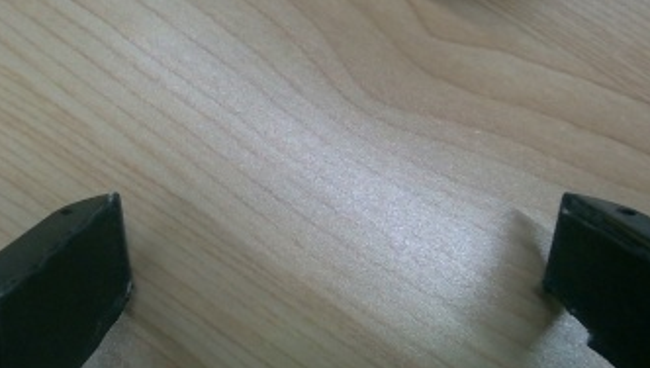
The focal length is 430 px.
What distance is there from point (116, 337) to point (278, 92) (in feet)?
0.225

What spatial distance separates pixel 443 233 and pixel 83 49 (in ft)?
0.339

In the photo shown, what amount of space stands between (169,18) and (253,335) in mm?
85

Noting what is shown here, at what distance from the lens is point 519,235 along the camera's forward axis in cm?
10.2

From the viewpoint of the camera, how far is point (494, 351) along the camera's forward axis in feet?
0.311

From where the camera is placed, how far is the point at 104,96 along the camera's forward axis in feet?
0.345

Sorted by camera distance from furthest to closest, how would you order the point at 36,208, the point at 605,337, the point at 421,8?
1. the point at 421,8
2. the point at 36,208
3. the point at 605,337

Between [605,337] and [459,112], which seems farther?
[459,112]

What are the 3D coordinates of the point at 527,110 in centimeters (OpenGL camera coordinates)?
(5.1, 1.9, -11.1)

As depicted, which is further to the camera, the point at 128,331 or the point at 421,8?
the point at 421,8

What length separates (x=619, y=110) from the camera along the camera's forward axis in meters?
0.112

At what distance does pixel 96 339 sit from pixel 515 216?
0.304 feet

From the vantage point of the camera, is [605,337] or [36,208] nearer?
[605,337]

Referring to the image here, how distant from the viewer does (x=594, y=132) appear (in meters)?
0.110

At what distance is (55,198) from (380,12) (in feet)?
0.313

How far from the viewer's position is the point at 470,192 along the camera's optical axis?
0.104 m

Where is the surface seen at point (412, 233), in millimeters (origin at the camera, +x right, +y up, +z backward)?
(20, -12, -101)

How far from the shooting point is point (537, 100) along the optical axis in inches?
4.39

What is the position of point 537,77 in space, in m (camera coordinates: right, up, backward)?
(0.055, 0.028, -0.113)

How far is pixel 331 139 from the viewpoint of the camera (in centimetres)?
10.6

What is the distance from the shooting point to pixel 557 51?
0.380 feet

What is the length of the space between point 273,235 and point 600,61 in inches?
3.81

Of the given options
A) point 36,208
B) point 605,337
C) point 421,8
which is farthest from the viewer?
point 421,8
